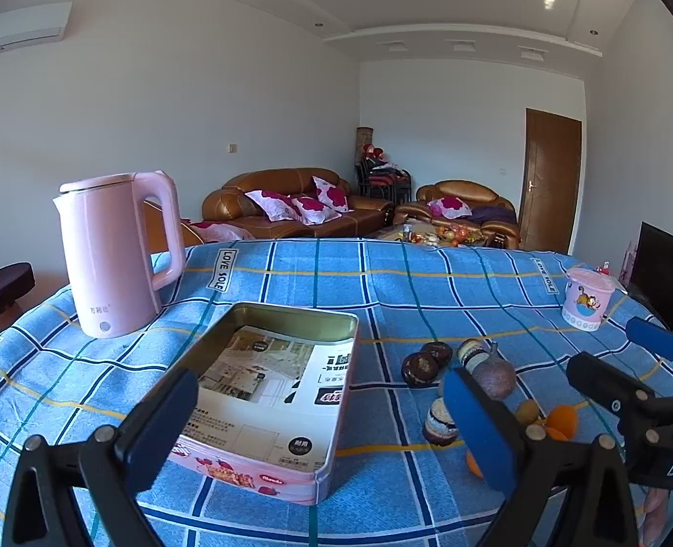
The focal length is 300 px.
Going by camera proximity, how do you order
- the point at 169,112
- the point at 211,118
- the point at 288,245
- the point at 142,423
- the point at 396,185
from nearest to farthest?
the point at 142,423 → the point at 288,245 → the point at 169,112 → the point at 211,118 → the point at 396,185

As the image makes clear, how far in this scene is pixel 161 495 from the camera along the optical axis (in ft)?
0.45

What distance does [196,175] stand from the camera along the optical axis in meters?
2.30

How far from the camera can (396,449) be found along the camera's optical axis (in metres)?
0.20

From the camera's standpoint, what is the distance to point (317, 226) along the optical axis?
2514 millimetres

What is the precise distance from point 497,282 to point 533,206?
4.02 metres

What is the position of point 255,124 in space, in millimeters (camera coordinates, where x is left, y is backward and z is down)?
(816, -2705, -1545)

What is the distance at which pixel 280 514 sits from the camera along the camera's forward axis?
0.15 metres

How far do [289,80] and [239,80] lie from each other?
0.77 metres

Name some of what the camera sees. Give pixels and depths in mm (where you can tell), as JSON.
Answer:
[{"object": "pink kettle", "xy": [109, 255], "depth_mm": 298}, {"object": "open pink tin", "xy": [327, 438]}]

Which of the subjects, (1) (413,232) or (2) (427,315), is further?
(1) (413,232)

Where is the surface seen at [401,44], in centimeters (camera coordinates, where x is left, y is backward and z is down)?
(-95.7, -316.1, -320.7)

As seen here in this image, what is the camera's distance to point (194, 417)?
0.717 feet

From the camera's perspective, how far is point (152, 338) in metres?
0.32

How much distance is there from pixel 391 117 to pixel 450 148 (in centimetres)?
103.1

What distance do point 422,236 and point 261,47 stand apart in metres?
2.61

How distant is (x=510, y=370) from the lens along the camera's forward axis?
24.0 cm

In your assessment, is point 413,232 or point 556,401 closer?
point 556,401
